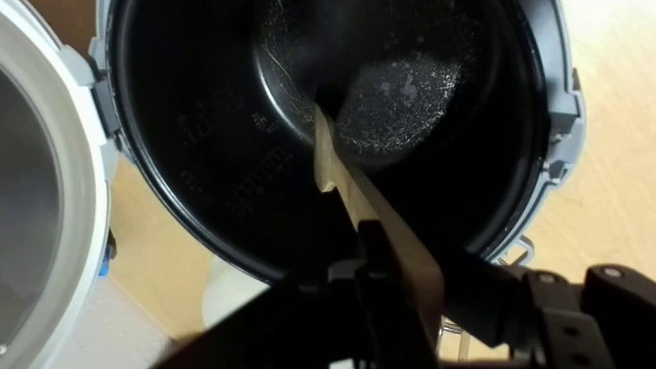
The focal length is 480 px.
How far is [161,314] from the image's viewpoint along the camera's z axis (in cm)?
78.8

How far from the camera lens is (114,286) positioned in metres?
0.768

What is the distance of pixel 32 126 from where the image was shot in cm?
26.7

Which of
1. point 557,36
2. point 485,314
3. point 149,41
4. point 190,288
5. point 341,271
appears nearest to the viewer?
point 485,314

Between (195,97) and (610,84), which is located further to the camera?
(610,84)

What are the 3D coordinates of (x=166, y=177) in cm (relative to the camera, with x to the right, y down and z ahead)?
(-10.8, -0.5, 31.8)

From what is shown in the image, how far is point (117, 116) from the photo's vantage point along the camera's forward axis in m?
0.292

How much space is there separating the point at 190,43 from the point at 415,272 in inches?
10.22

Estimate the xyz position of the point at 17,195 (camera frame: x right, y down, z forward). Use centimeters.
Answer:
(-17.5, 0.6, 26.4)

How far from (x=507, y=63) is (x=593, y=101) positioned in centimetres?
23.9

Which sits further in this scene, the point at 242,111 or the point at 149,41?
the point at 242,111

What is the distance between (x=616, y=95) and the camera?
0.406m

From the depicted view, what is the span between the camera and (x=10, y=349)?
0.851ft

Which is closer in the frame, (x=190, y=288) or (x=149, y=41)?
(x=149, y=41)

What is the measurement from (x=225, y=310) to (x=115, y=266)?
1.168 ft

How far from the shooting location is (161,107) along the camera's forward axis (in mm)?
316

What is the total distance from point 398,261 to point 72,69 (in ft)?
0.749

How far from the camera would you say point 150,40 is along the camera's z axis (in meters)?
0.285

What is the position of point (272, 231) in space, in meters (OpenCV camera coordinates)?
(-0.041, 0.035, 0.357)

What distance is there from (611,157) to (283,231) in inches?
11.70

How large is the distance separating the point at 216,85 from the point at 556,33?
0.244 meters

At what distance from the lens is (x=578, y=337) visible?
0.300ft

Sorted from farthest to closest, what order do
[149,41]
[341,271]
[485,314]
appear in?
[149,41]
[341,271]
[485,314]
